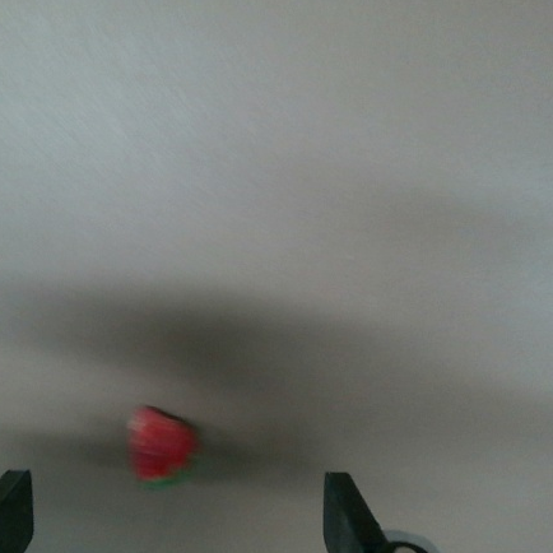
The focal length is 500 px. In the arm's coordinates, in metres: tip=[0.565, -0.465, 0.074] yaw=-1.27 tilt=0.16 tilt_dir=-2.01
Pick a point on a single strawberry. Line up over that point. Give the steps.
Single strawberry: at (162, 445)
Spot straight below the gripper: (169, 392)
Error right in the picture ≈ -0.005 m
Error up in the picture ≈ -0.023 m
Picture right, in the arm's axes = (cos(yaw), sin(yaw)) = (cos(-1.27), sin(-1.27)) = (0.296, -0.955)
Picture up, in the arm's axes = (-sin(yaw), cos(yaw)) = (0.955, 0.296)
Move = error right × picture right + error up × picture up = -0.005 × (0.296, -0.955) + (-0.023) × (0.955, 0.296) = (-0.023, -0.002) m
Goal = tip + move = (0.565, -0.465) + (-0.023, -0.002) = (0.542, -0.467) m
Distance to move = √((-0.023)² + (-0.002)²) = 0.023 m
Lined up already (within 0.02 m)? 0.023 ≥ 0.02, so no
